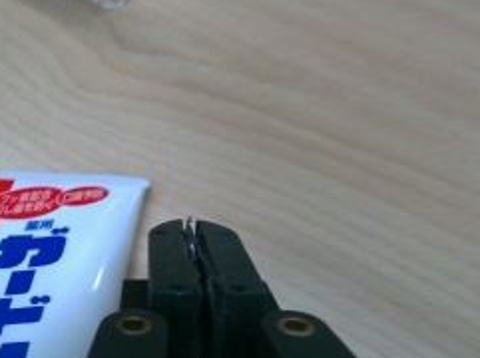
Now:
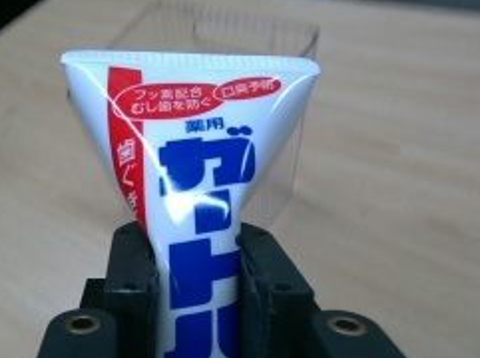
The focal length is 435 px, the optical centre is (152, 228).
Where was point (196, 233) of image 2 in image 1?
moved
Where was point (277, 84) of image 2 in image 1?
moved
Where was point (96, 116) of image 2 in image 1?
moved
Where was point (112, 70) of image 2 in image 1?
moved
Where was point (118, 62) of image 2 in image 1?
moved
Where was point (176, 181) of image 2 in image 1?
moved
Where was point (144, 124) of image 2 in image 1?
moved
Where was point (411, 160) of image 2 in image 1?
out of view
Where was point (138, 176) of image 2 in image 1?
moved
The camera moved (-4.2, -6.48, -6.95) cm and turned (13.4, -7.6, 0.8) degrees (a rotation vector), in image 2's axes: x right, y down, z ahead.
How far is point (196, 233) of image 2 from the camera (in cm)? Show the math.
Match in image 1: it moved, so can't triangulate
Estimated depth: about 8.9 cm
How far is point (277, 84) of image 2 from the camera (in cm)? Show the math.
Match in image 1: it moved, so can't triangulate
Estimated depth: about 9.4 cm
